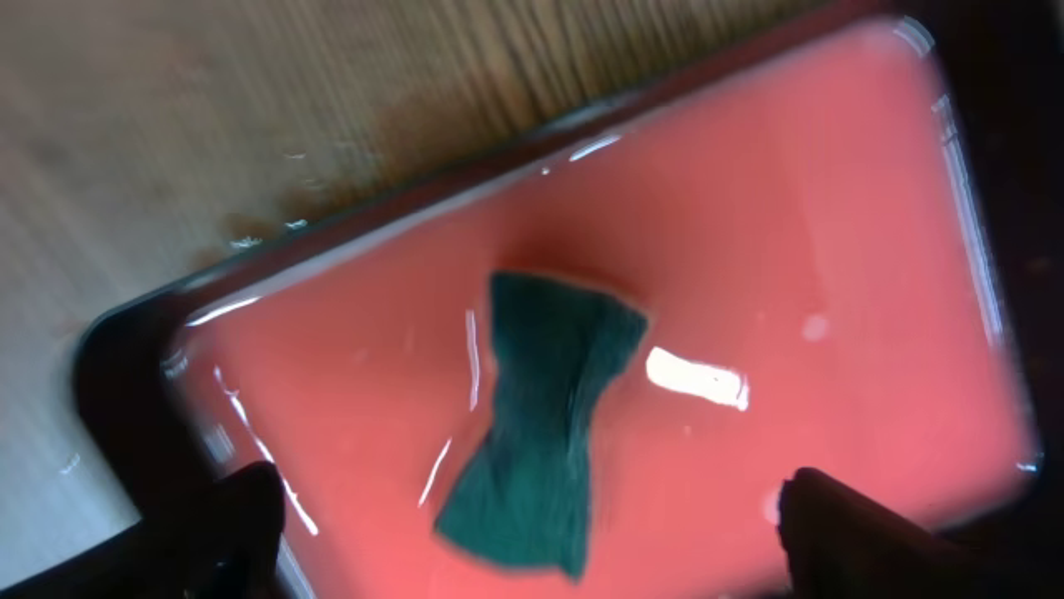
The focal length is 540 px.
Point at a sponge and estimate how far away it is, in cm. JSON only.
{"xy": [567, 331], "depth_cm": 15.2}
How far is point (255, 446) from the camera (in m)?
0.178
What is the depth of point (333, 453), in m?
0.180
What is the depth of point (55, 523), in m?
0.188
